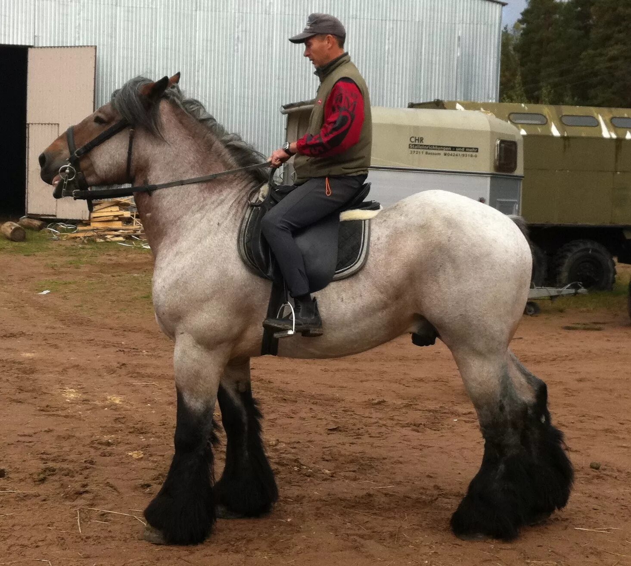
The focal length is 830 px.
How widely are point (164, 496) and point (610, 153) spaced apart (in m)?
12.4

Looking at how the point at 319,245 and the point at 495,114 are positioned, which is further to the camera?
the point at 495,114

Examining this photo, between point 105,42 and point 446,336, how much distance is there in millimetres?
18173

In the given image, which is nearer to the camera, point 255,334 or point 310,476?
point 255,334

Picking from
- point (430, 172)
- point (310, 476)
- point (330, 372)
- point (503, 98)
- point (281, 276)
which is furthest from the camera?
point (503, 98)

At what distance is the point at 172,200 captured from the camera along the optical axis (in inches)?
201

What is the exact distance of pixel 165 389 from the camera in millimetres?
8297

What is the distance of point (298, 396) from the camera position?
8281 mm

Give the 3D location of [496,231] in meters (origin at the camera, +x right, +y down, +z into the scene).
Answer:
(1.07, -0.30, 4.89)

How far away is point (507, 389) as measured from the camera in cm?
493

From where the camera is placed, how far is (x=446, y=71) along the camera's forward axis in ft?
71.3

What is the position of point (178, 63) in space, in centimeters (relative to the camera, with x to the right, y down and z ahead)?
(-346, -556, 2098)

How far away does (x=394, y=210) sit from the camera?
5.04m

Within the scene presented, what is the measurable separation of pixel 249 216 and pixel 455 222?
1241 millimetres

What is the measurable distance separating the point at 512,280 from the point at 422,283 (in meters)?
0.52

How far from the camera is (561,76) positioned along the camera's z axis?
51875 mm

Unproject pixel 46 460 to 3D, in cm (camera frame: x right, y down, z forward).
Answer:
(-199, 131, 612)

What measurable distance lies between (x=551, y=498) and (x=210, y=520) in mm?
2081

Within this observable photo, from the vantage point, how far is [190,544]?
4801mm

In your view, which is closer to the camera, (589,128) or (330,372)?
(330,372)

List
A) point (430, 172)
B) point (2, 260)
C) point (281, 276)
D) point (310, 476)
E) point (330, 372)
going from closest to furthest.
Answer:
point (281, 276)
point (310, 476)
point (330, 372)
point (430, 172)
point (2, 260)

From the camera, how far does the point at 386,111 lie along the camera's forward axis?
1324cm

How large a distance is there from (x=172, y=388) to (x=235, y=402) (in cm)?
314
